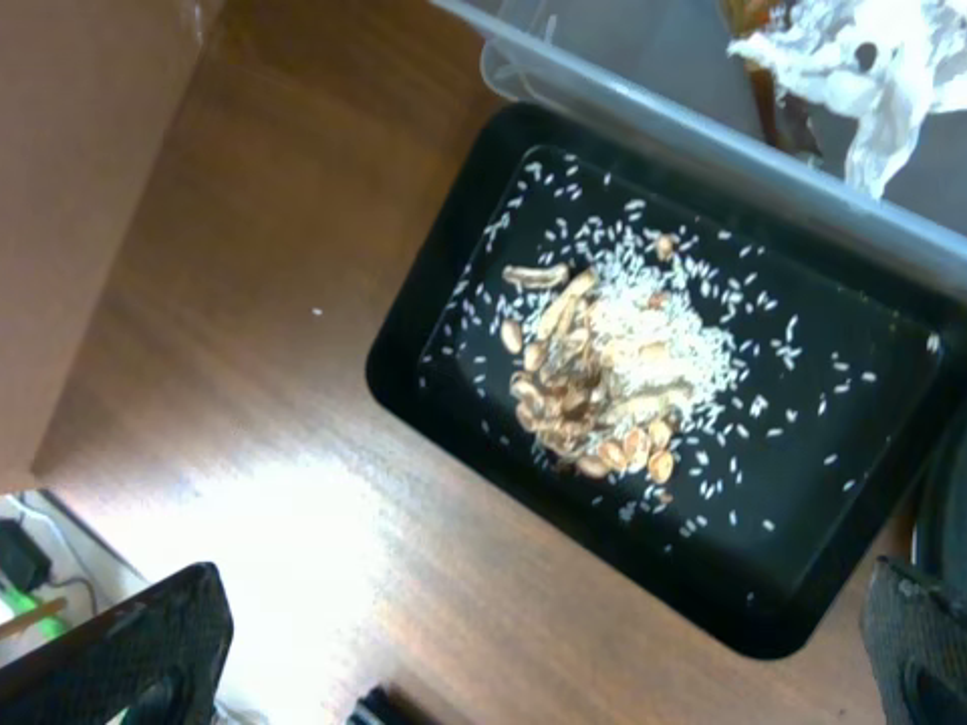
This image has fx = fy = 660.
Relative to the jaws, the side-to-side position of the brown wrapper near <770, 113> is 11.1 cm to the right.
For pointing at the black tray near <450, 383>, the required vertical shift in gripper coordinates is down.
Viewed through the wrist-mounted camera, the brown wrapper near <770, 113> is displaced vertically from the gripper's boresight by 4.1 cm up.
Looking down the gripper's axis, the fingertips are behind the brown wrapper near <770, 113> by 28.4 cm.
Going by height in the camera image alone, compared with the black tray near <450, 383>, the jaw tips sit lower.
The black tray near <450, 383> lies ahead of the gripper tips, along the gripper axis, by 28.6 cm.
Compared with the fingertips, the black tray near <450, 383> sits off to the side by 6.3 cm to the left.
